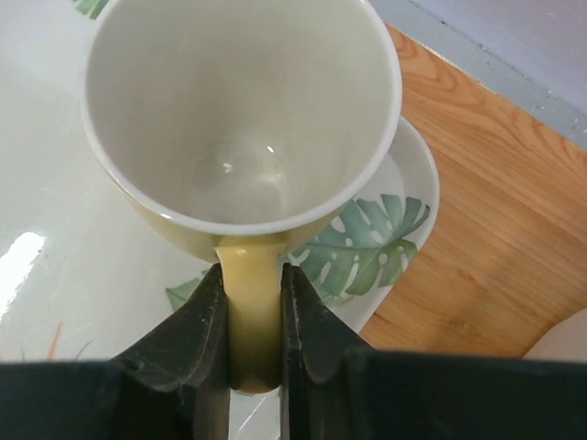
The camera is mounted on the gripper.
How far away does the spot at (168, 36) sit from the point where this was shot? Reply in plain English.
Estimated at 0.124 m.
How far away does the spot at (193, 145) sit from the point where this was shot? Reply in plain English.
Estimated at 0.160 m.
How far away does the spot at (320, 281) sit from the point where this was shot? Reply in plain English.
Estimated at 0.236 m.
